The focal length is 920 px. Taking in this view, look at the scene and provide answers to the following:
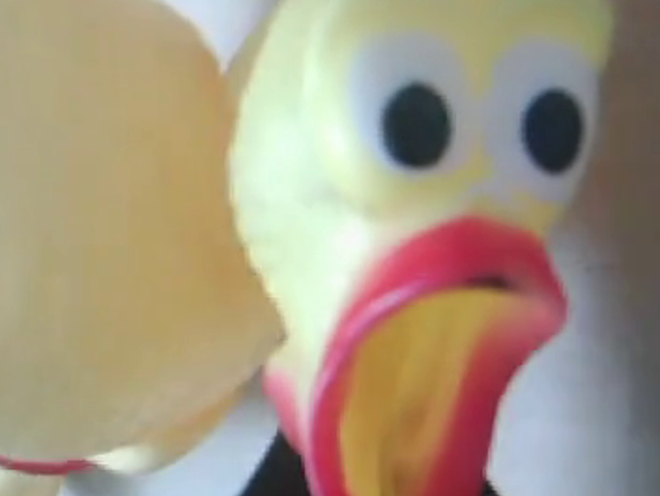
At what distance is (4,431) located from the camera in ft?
0.450

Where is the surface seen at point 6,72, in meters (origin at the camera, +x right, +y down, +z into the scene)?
(-0.044, -0.024, 0.129)

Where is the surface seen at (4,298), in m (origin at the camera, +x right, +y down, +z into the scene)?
(-0.043, 0.007, 0.123)

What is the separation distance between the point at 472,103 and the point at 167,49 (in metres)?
0.074

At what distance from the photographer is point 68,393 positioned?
13.4 cm

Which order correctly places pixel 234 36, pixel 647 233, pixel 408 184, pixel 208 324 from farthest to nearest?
1. pixel 234 36
2. pixel 208 324
3. pixel 647 233
4. pixel 408 184

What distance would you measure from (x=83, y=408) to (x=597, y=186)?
0.264 feet

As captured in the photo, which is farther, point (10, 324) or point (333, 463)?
point (10, 324)

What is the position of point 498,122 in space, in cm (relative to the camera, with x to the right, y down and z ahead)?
(1.4, -1.1, 7.8)

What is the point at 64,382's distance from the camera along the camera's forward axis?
0.132 metres

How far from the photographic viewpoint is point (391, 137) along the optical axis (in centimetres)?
7.5

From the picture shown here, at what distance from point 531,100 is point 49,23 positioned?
82 mm

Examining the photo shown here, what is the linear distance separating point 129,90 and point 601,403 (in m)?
0.082

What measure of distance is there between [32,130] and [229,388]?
5.8 cm

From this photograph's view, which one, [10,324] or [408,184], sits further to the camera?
[10,324]

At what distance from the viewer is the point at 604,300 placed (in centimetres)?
12.9

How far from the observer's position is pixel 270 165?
86 millimetres

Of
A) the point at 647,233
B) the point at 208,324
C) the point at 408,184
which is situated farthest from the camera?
the point at 208,324

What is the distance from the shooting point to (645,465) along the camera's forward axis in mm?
132

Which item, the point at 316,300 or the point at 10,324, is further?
the point at 10,324

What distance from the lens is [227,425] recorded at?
0.775 feet

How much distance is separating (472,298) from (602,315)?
0.199 feet

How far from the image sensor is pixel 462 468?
0.082 meters
